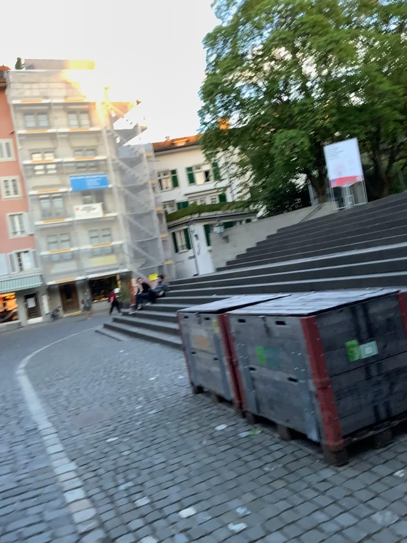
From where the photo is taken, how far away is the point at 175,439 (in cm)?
372

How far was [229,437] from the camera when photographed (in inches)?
140

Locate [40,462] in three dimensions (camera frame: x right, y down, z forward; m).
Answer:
(-1.35, 1.64, 3.75)

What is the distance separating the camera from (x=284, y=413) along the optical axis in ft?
10.9

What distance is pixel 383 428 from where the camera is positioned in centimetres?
295

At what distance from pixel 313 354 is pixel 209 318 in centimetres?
166

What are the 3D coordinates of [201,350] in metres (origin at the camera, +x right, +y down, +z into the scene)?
(-0.01, 0.87, 4.64)

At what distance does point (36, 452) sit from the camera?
4023 mm

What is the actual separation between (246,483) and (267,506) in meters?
0.31

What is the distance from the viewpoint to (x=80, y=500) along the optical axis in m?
2.96

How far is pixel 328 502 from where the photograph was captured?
2.37m

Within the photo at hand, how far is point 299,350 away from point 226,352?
117 centimetres

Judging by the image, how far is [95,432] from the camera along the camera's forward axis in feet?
14.0

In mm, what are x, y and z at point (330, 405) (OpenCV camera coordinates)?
(791, 861, 2779)

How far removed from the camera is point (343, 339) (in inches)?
113
